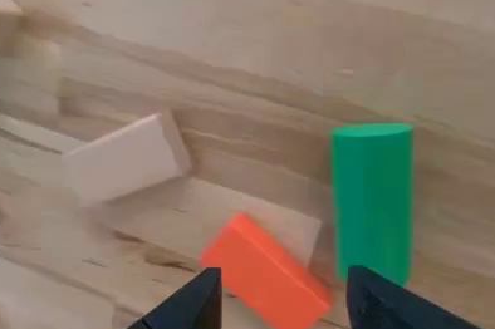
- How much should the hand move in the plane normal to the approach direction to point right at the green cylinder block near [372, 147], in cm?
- Go 3.3 cm right and 2.7 cm up.
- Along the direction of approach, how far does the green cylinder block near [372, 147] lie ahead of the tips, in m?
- 0.048 m more.
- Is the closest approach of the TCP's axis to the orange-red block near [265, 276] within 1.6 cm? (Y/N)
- N
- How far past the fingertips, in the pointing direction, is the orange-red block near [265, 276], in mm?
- 70 mm or so.
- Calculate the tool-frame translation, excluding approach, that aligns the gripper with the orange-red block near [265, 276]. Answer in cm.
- The gripper should go 0.4 cm left and 3.7 cm down.
